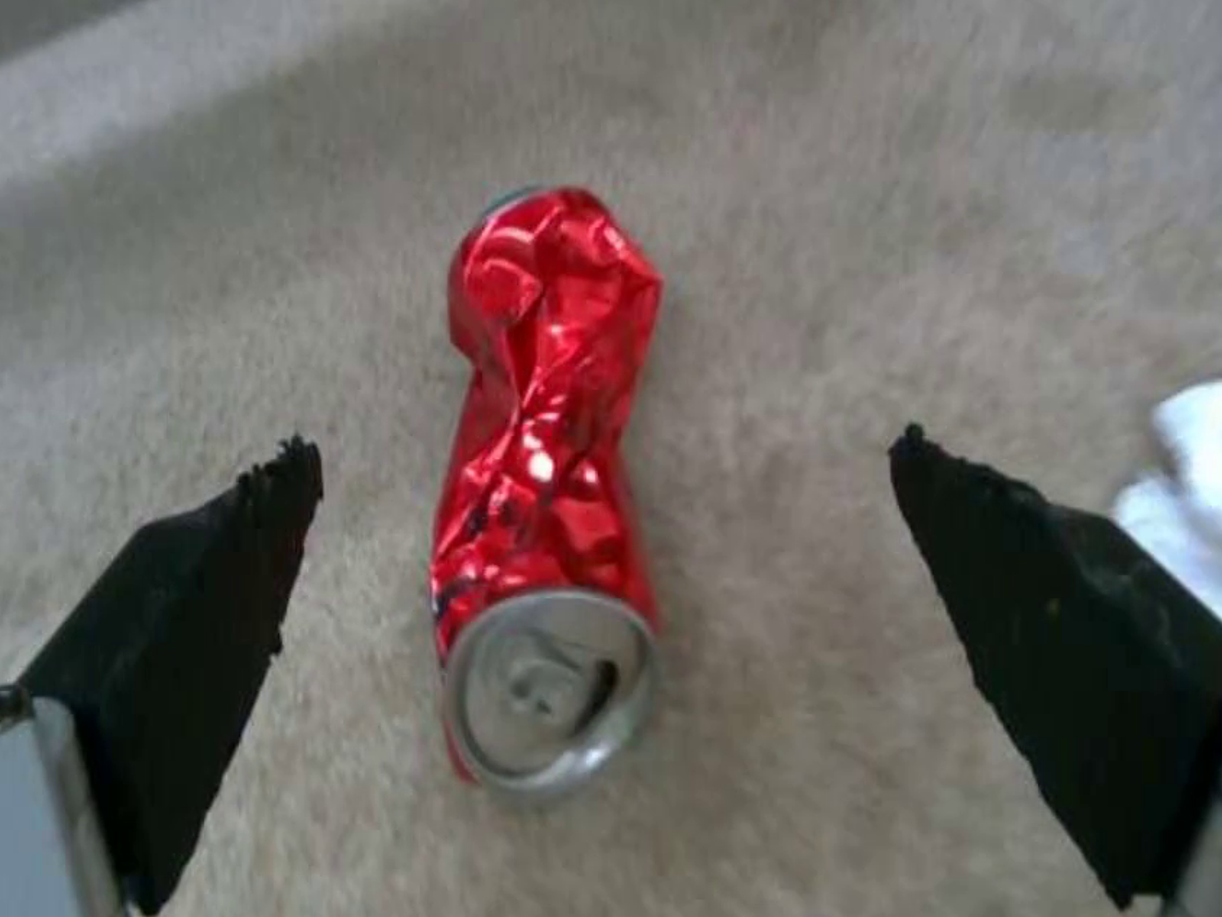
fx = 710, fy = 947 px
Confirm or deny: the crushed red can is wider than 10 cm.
no
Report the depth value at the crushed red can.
17.6 cm
